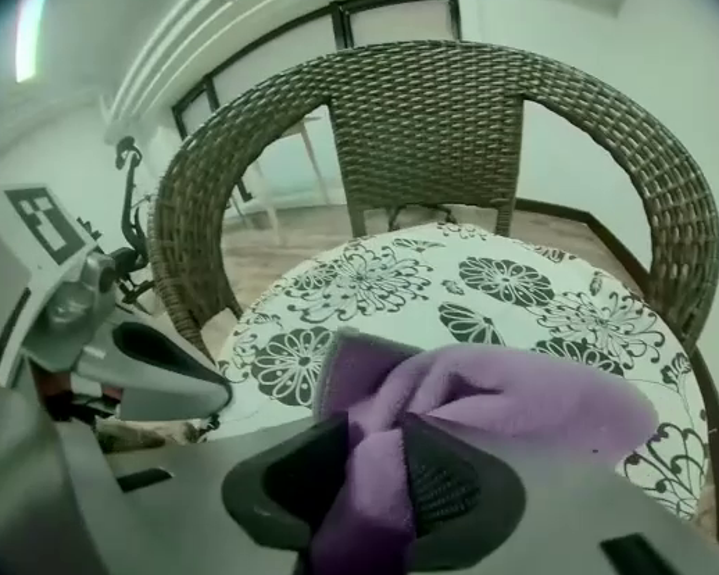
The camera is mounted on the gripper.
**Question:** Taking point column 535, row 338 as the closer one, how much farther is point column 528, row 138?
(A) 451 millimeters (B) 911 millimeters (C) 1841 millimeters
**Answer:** (B)

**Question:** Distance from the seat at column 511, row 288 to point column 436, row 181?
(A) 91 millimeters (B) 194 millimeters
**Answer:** (B)

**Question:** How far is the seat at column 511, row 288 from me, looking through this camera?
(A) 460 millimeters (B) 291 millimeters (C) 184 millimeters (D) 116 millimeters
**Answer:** (C)

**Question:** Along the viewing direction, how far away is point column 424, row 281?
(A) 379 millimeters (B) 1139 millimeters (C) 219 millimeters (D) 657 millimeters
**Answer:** (C)

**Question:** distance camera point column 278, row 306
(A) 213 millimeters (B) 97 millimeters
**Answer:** (A)

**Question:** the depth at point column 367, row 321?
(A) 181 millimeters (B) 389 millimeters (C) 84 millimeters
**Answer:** (A)

